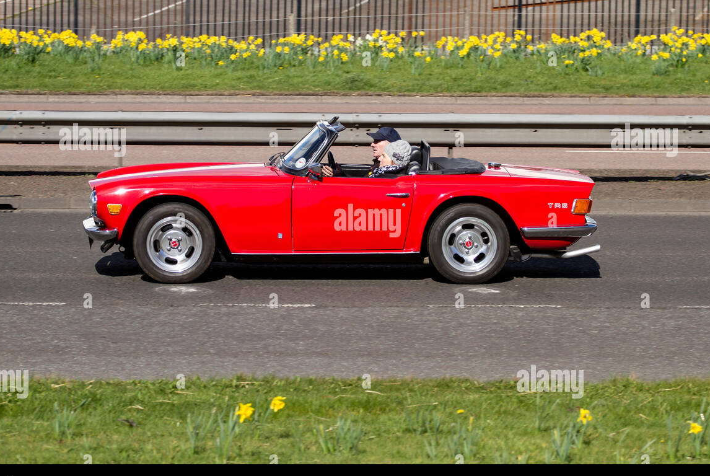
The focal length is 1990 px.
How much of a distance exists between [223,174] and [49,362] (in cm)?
445

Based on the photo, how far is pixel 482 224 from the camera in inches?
667

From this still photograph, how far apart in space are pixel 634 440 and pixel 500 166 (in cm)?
855

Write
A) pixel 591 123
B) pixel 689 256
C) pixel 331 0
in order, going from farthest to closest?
pixel 331 0
pixel 591 123
pixel 689 256

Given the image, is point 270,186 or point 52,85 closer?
point 270,186

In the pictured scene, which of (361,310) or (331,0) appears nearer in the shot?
(361,310)

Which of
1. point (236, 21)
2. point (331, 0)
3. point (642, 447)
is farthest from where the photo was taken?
point (331, 0)

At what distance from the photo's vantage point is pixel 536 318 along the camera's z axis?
15176mm

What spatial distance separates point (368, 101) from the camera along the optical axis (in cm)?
3873

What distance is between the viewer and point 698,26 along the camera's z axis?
57413 mm

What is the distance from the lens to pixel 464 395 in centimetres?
1130

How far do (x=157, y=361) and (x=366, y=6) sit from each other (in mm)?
49888

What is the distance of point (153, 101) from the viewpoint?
3820cm

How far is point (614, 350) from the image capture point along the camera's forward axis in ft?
44.6

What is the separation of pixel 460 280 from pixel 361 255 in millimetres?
973

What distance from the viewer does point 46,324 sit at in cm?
1452

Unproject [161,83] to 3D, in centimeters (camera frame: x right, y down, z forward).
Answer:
(-387, -308, 3989)

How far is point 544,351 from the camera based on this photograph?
44.1 ft

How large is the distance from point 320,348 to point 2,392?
116 inches

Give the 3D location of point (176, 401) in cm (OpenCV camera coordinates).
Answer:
(-98, 89, 1092)

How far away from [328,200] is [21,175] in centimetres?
1076

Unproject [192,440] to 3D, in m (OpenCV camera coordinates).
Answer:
(-0.75, 0.94, 9.25)

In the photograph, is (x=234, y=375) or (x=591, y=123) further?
(x=591, y=123)
